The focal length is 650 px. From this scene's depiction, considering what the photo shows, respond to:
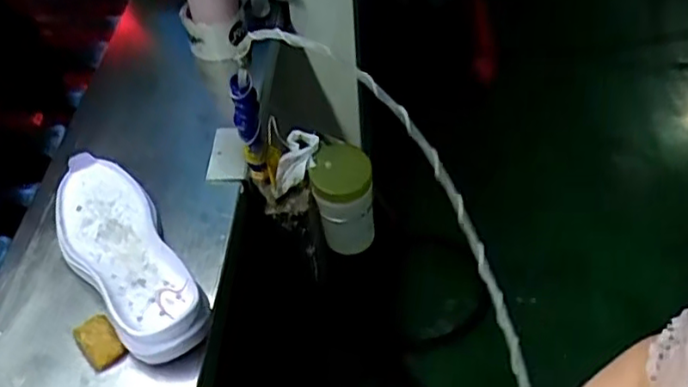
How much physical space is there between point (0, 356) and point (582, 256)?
1.285 m

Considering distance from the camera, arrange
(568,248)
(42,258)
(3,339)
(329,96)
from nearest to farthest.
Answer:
(3,339) < (42,258) < (329,96) < (568,248)

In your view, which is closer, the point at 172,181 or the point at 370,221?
the point at 172,181

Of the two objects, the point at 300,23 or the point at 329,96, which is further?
the point at 329,96

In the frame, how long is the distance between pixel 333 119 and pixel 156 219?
533 millimetres

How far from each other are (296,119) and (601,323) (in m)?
1.063

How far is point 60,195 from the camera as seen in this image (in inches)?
27.30

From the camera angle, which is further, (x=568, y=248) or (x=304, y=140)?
(x=568, y=248)

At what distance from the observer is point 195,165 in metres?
0.743

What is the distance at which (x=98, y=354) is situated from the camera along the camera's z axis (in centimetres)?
59.1

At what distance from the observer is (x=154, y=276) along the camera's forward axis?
24.58 inches

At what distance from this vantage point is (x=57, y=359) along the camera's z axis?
596 millimetres

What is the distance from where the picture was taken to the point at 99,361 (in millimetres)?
588

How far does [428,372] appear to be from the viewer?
1244 millimetres

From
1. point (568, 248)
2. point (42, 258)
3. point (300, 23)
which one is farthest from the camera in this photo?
point (568, 248)

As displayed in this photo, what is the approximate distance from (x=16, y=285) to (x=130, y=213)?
0.130 m

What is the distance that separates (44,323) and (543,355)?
1.302 m

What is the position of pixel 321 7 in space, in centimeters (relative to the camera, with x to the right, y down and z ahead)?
(-3.3, -27.3, 95.3)

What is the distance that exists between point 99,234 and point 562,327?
1.267 meters

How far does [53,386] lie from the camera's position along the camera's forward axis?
1.901ft

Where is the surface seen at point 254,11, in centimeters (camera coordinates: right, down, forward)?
(-13.7, -28.1, 100.6)

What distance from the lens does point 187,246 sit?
0.679 metres

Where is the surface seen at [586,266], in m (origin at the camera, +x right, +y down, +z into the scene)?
(0.584, 0.175, 1.565)
